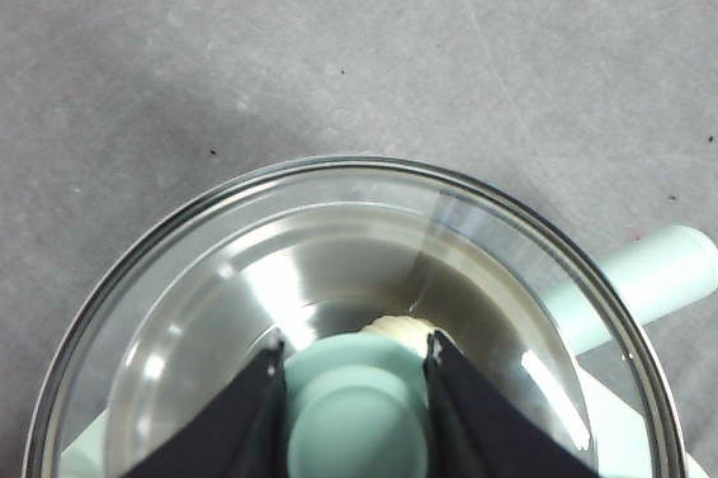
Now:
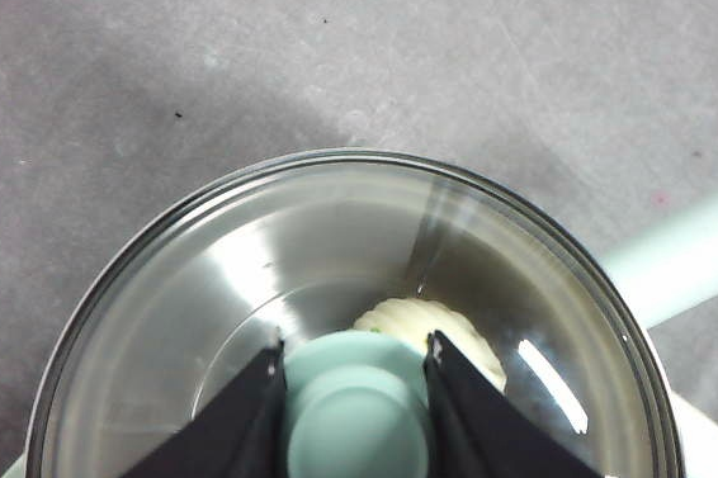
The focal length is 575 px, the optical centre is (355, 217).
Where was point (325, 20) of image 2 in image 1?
[342, 72]
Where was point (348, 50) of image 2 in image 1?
[361, 97]
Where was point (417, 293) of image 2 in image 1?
[409, 312]
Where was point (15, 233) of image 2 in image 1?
[69, 252]
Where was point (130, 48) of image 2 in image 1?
[172, 93]
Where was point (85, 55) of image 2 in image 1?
[134, 98]
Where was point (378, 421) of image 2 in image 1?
moved
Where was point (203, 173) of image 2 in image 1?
hidden
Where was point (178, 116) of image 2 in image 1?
[212, 153]
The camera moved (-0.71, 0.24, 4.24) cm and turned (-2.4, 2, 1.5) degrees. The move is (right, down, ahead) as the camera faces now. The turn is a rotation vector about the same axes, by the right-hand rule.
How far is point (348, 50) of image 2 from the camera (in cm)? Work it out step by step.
Same point in image 1: (361, 97)
Lens distortion: small
With the camera's turn undone = (361, 97) rotated by (2.4, -2, -1.5) degrees = (337, 72)
Shift in y = 72 - 50 = 22 px
Pixels from centre = 72 - 217 = -145 px
Depth = (focal length * move down - pixels from centre * move ahead) / shift = (575 * 0.24 - (-145) * 4.24) / 22 = (138 - (-614.8)) / 22 = 752.8 / 22 = 34.2 cm
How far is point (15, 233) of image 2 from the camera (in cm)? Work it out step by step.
Same point in image 1: (69, 252)
Lens distortion: small
With the camera's turn undone = (69, 252) rotated by (2.4, -2, -1.5) degrees = (45, 236)
Shift in x = 45 - 15 = 30 px
Pixels from centre = 45 - 355 = -310 px
Depth = (focal length * move right - pixels from centre * move ahead) / shift = (575 * (-0.71) - (-310) * 4.24) / 30 = (-408.25 - (-1314.4)) / 30 = 906.15 / 30 = 30.2 cm
